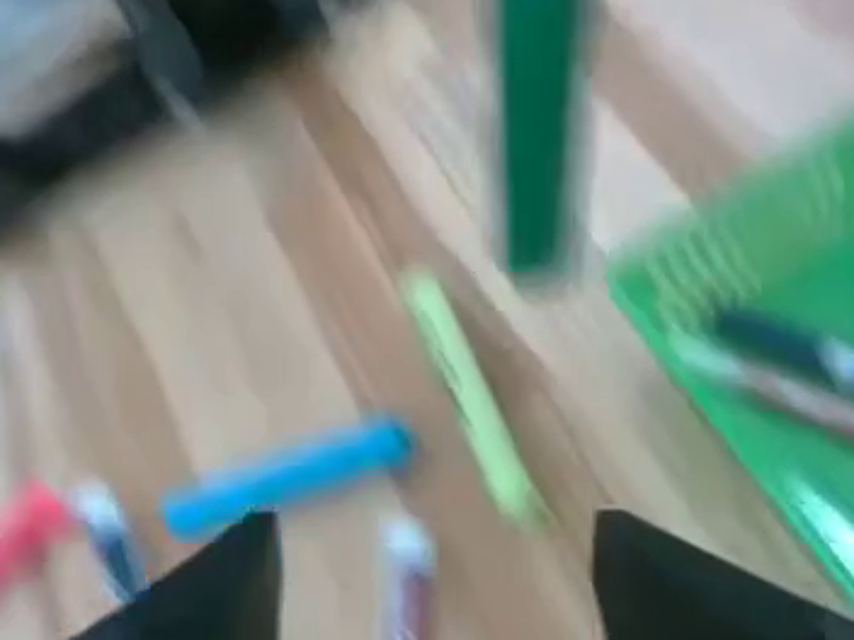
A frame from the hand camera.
1. Discarding the one that sits higher in the picture, which of the thin green-capped marker seen at column 481, row 418 or the pink marker seen at column 32, row 520 is kept?
the pink marker
2. To line the thin green-capped marker seen at column 481, row 418 up horizontally with the pink marker seen at column 32, row 520 in the image, which way should it not slide, right or left?
right
3. Does the left half of the photo contain more or less of the pink marker seen at column 32, row 520 than the right half?
more
